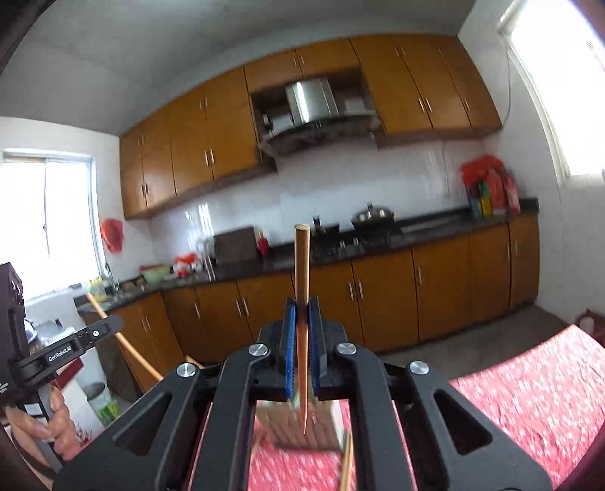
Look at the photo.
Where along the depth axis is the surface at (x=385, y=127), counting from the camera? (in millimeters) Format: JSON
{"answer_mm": 1415}
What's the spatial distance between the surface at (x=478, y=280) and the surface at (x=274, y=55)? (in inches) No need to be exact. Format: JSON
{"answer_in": 91}
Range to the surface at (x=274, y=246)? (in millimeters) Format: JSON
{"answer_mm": 2036}
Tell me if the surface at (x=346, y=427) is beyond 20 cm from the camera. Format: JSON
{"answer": true}
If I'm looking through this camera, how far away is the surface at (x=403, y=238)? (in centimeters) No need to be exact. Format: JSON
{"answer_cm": 145}
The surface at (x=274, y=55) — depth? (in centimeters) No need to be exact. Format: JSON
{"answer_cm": 146}
